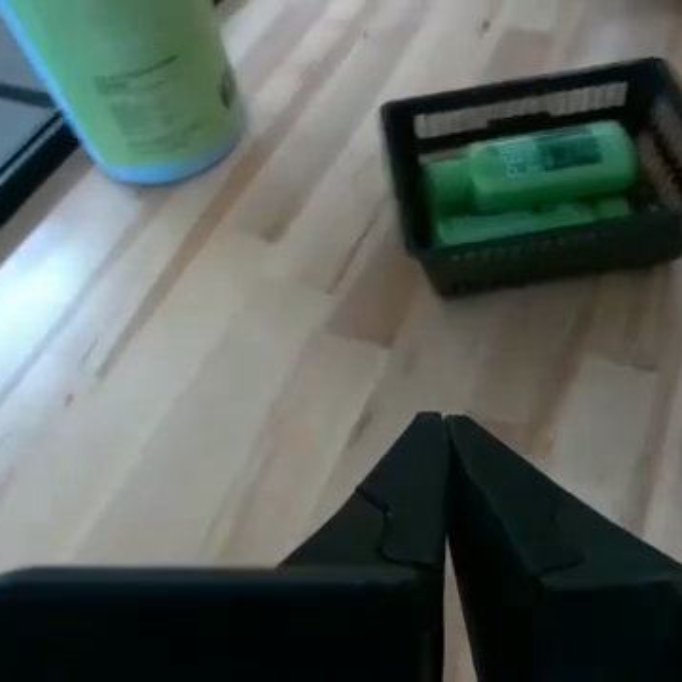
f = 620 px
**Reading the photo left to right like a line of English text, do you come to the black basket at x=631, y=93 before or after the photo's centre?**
after

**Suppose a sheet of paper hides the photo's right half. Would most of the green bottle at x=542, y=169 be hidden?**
yes

